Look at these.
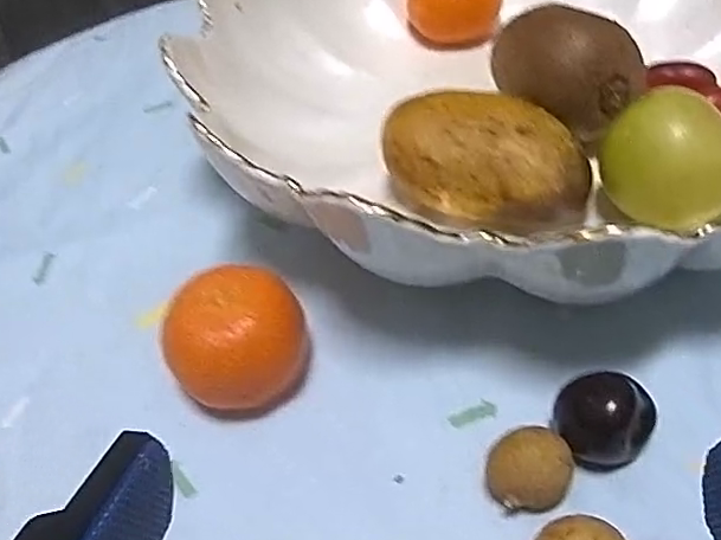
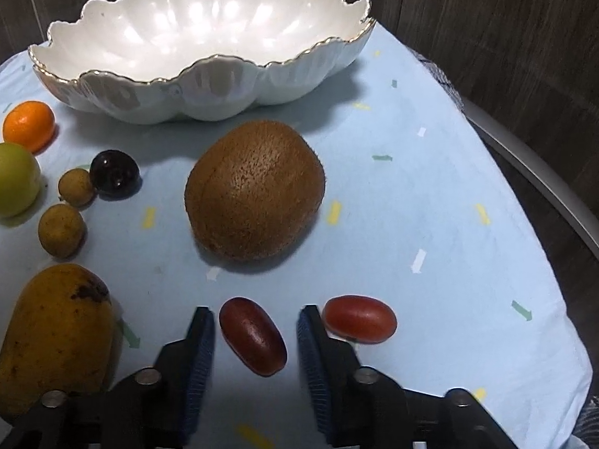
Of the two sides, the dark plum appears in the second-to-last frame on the right.
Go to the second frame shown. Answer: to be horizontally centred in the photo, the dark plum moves right.
